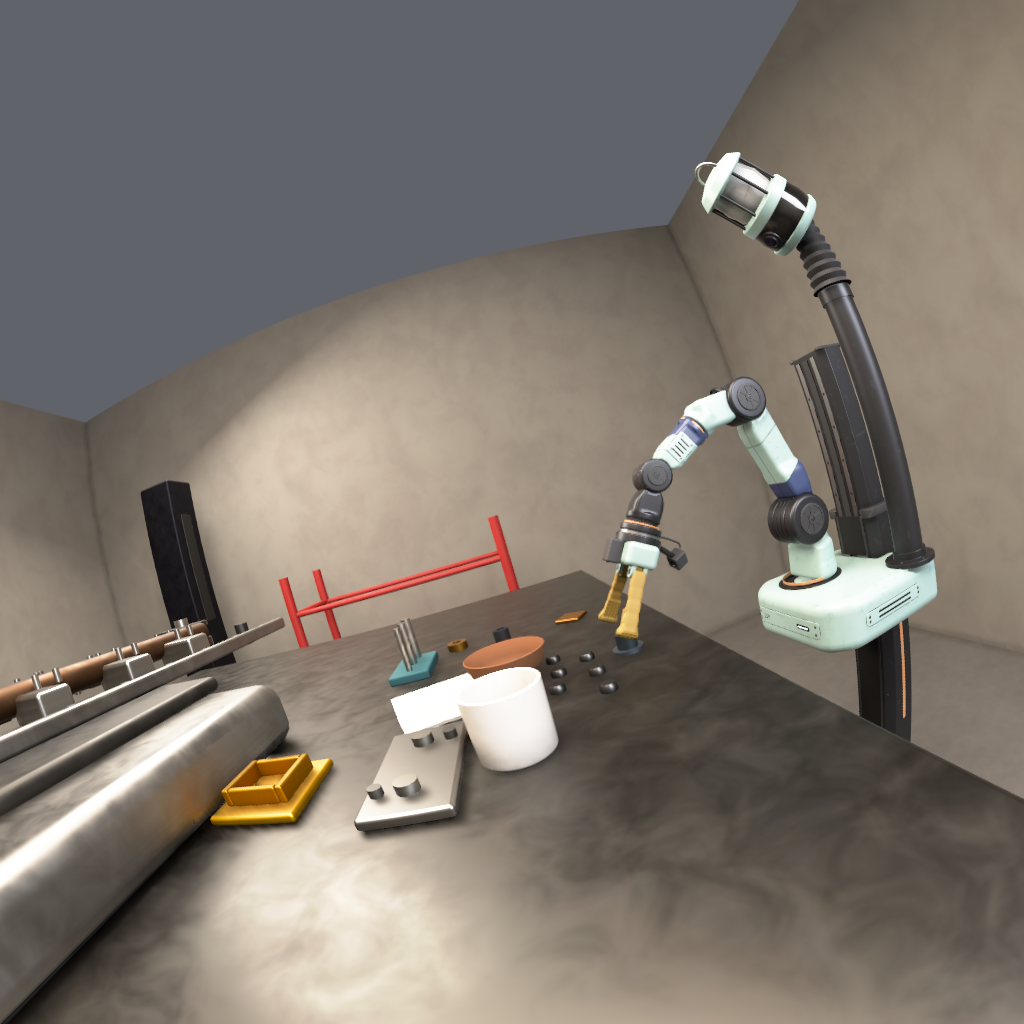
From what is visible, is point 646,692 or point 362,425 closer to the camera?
point 646,692

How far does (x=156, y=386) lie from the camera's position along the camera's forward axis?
2570 mm

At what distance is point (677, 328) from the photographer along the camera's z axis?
8.838 ft

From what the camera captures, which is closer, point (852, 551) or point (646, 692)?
point (646, 692)

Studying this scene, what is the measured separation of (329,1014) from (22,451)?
11.744ft

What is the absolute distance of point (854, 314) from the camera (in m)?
0.537

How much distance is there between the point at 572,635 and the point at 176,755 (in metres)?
0.670

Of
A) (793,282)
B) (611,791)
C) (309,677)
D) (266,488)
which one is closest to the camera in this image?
(611,791)

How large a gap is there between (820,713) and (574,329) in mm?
2673

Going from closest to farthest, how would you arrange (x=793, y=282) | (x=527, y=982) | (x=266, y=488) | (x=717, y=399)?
(x=527, y=982), (x=717, y=399), (x=793, y=282), (x=266, y=488)

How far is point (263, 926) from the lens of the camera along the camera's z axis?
8.50 inches

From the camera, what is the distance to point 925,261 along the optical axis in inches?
40.98

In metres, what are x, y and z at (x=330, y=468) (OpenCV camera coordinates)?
(-1.056, -0.253, 2.602)

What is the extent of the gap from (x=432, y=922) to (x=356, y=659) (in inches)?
39.30

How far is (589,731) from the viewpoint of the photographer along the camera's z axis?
0.454 metres

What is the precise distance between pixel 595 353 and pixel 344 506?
5.650ft

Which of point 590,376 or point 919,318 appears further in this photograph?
point 590,376

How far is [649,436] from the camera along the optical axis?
2668 mm

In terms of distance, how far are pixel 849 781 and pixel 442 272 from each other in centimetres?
302.1

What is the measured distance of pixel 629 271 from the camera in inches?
106.07

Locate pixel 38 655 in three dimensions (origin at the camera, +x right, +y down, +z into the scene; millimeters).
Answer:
(-2798, 848, 1683)

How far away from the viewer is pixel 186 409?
2576 millimetres

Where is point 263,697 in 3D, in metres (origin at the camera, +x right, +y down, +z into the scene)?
(-0.371, 0.277, 0.600)
